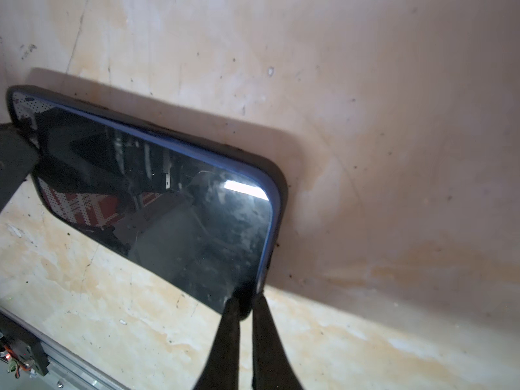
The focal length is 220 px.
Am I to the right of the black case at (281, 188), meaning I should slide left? no
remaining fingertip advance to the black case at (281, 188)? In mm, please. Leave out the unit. 8
